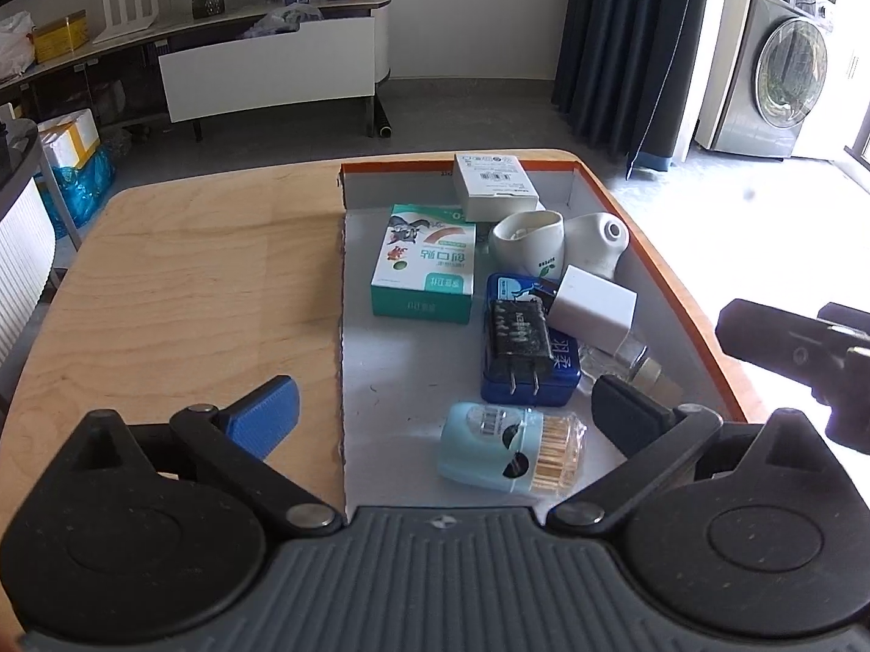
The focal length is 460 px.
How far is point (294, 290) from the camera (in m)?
0.32
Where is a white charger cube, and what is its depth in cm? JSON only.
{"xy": [592, 308], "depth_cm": 24.5}
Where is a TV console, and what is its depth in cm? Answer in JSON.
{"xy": [264, 66], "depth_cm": 99.1}
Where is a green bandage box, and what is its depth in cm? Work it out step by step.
Position in the image: (425, 266)
Opposite edges: (378, 257), (474, 266)
Size in the image = √((474 − 378)² + (266 − 257)²) = 96 px
True size ≈ 6.5 cm
Depth = focal length × true size ÷ size in the image = 460 × 6.5 ÷ 96 = 31.1 cm
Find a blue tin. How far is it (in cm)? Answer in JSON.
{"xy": [525, 390], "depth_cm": 24.0}
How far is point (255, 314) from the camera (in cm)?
30.3
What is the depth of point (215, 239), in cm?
36.4
